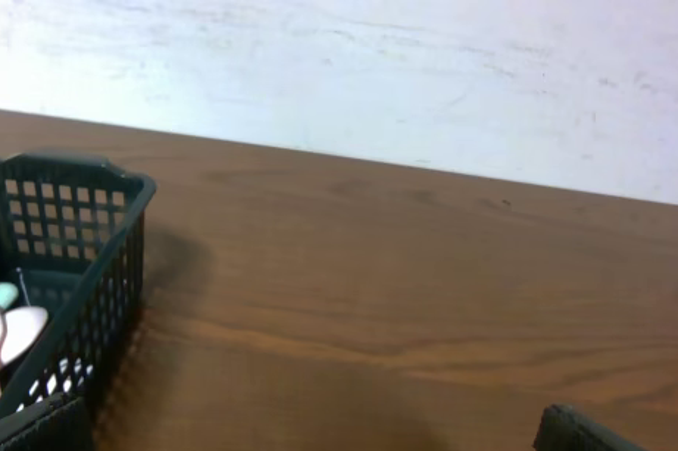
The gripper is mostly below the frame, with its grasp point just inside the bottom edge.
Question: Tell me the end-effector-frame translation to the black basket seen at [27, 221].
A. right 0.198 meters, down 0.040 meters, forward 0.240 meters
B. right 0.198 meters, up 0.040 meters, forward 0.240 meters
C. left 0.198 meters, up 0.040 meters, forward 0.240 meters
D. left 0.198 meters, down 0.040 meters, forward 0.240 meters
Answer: D. left 0.198 meters, down 0.040 meters, forward 0.240 meters

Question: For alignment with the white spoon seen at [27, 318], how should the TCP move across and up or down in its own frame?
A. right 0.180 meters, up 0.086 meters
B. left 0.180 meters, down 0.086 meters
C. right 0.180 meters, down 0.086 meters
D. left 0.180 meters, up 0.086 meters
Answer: B. left 0.180 meters, down 0.086 meters

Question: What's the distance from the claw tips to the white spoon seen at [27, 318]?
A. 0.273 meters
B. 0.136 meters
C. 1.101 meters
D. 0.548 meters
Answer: A. 0.273 meters

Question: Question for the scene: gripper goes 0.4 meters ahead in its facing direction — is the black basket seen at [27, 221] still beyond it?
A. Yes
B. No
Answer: B. No

